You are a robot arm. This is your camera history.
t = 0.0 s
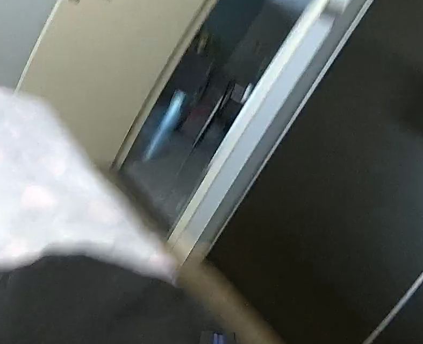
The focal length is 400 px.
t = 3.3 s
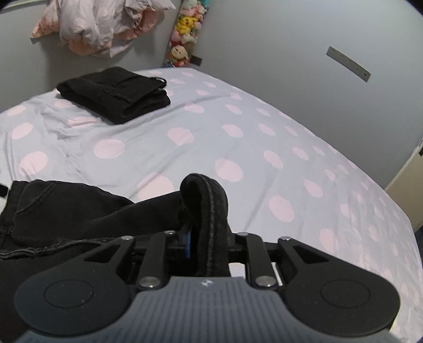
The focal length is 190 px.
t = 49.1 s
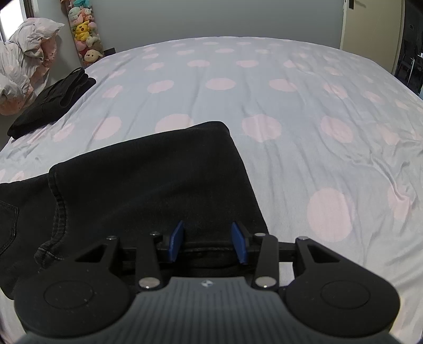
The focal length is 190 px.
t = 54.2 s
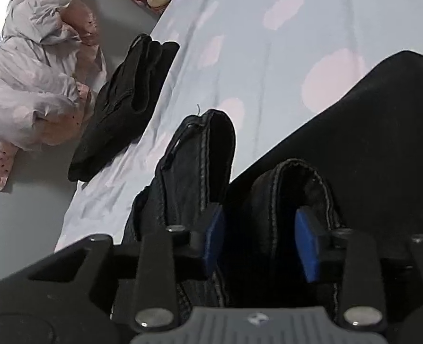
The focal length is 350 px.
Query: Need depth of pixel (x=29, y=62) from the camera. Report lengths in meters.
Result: ~1.34 meters
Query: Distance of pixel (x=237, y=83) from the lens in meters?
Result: ~0.45 meters
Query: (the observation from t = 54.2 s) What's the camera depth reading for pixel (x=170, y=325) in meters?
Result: ~0.06 meters
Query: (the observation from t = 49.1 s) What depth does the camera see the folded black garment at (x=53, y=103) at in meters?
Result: ~0.40 meters
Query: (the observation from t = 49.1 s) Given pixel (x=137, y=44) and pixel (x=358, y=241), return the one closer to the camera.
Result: pixel (x=358, y=241)
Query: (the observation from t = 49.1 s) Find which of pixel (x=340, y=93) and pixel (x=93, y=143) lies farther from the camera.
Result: pixel (x=340, y=93)
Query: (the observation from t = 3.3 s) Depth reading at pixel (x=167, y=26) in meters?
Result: ~1.47 meters
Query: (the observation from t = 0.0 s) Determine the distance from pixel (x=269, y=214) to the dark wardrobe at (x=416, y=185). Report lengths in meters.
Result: ~0.62 meters
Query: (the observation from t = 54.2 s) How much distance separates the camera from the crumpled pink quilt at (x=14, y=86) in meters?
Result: ~1.26 meters
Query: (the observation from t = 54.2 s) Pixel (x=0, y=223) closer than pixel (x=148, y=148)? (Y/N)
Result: N
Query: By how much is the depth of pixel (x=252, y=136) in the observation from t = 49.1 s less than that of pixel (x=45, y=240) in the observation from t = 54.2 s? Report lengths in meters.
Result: 1.13 meters
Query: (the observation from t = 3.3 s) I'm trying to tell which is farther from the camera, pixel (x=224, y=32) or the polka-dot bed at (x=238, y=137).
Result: pixel (x=224, y=32)
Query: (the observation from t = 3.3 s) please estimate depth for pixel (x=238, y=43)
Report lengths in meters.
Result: ~1.50 meters
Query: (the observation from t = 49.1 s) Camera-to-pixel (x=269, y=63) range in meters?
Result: ~0.53 meters
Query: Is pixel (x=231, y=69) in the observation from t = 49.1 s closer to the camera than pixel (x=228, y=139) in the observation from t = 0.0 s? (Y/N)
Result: Y
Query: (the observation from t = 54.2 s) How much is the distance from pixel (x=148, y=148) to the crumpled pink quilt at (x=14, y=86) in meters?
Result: ~1.02 meters
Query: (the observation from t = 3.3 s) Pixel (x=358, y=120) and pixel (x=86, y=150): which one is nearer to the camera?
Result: pixel (x=86, y=150)
